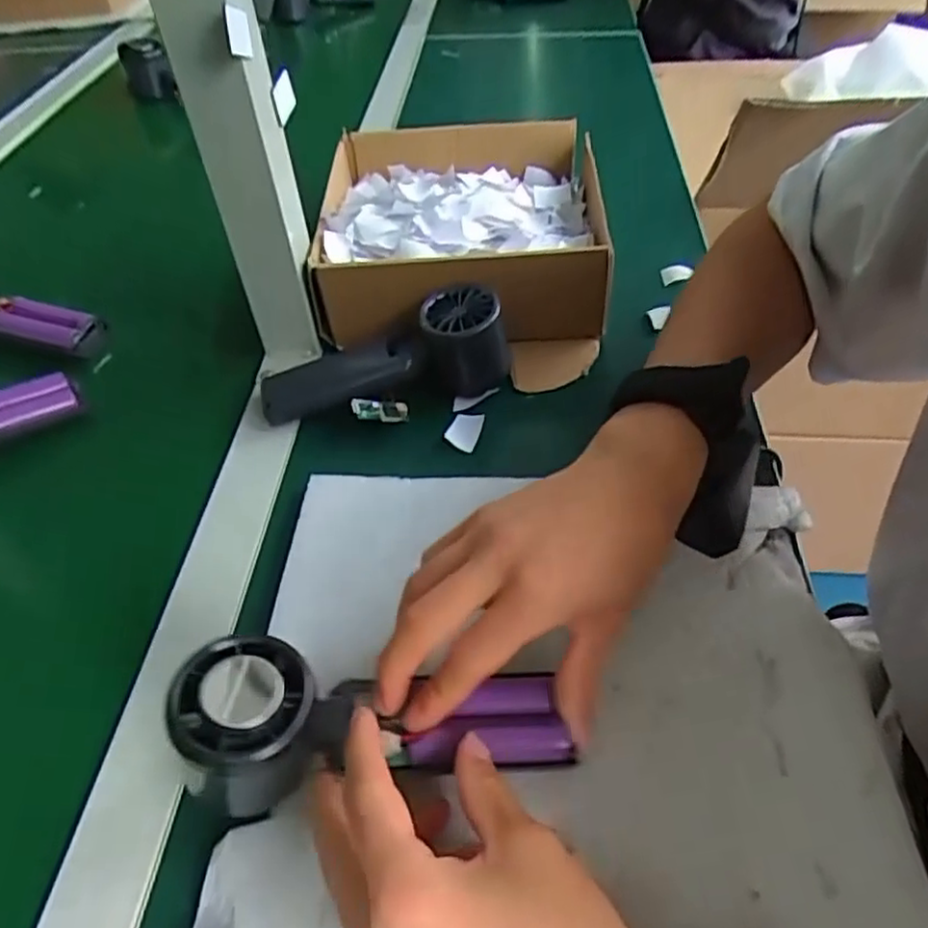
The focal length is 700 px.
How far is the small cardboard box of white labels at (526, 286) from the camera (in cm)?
55.5
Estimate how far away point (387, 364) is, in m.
0.433
